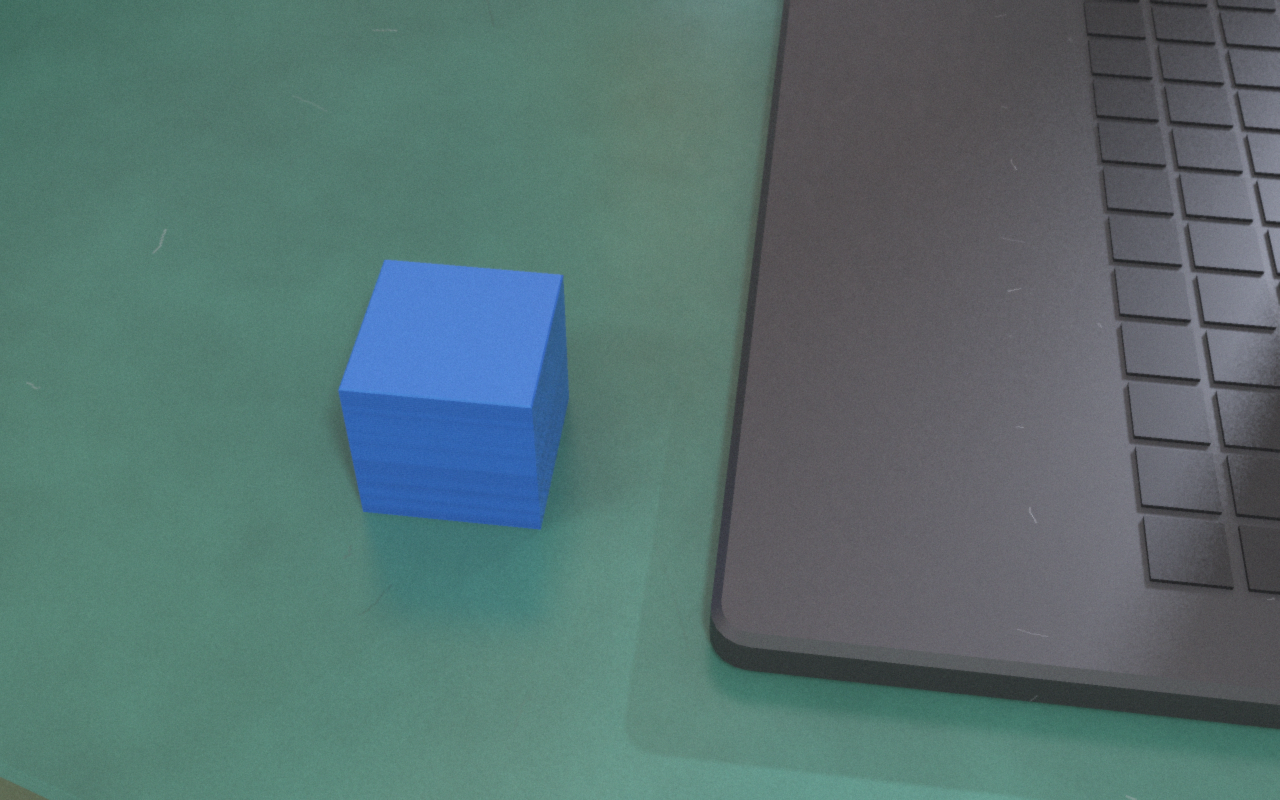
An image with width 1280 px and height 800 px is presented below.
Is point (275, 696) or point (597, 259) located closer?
point (275, 696)

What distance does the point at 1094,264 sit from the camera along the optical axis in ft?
1.219

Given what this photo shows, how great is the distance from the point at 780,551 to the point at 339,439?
0.343 ft

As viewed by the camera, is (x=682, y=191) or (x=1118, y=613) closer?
(x=1118, y=613)

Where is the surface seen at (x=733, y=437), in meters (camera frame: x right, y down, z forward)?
(0.020, 0.008, 0.336)

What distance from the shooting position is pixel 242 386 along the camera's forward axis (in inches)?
14.19

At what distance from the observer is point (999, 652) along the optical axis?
0.973ft

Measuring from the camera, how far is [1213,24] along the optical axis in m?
0.441

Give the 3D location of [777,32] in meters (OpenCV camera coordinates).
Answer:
(0.040, -0.108, 0.459)

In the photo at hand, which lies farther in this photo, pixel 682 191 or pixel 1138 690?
pixel 682 191

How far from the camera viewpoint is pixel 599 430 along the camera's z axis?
0.351 m

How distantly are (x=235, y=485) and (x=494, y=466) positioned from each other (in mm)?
63

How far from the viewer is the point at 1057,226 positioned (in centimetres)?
38.1

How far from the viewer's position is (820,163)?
39.8 centimetres

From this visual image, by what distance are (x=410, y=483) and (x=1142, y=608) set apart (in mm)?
149

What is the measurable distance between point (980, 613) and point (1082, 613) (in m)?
0.020

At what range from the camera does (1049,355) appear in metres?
0.351

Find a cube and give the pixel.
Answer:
(458, 393)
